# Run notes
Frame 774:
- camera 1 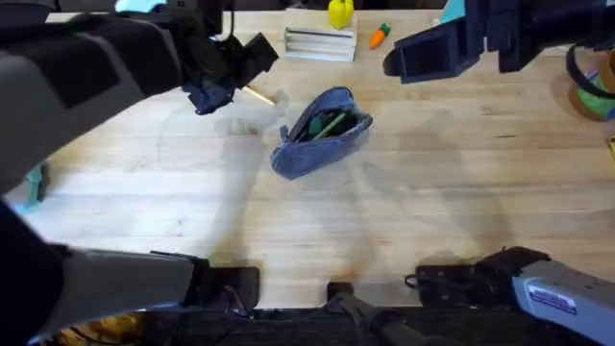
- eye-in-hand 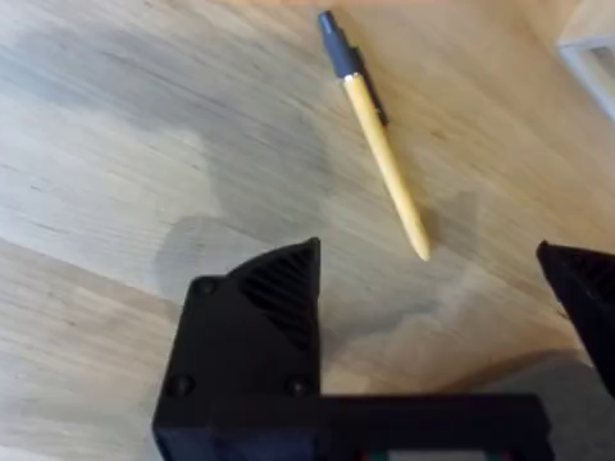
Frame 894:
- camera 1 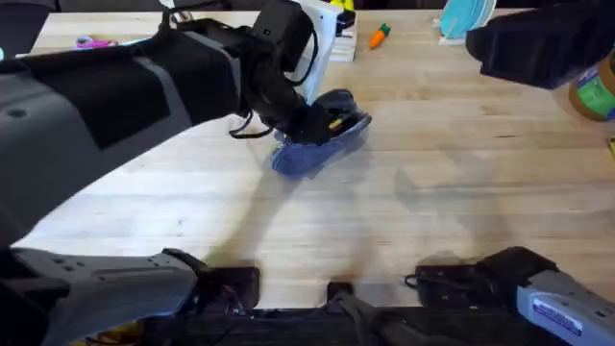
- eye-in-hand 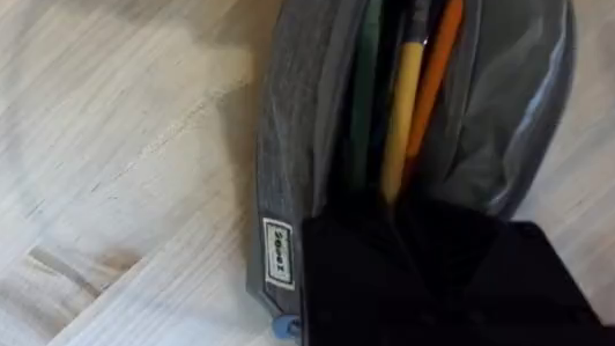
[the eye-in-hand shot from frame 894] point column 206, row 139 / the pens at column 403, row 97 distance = 112 mm.
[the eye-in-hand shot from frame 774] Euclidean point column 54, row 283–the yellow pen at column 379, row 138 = 176 mm.
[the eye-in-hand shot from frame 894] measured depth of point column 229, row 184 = 251 mm.
